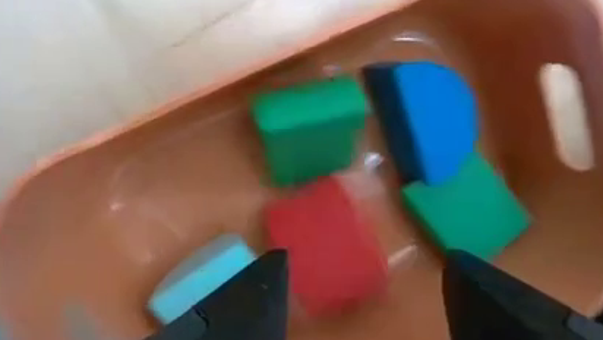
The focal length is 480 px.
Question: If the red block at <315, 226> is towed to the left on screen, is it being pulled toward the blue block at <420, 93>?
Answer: no

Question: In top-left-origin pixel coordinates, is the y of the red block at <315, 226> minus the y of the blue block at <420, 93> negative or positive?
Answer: positive

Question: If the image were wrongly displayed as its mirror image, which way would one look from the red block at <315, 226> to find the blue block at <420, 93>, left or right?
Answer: left

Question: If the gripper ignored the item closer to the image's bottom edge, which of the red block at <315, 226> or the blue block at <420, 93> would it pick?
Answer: the blue block

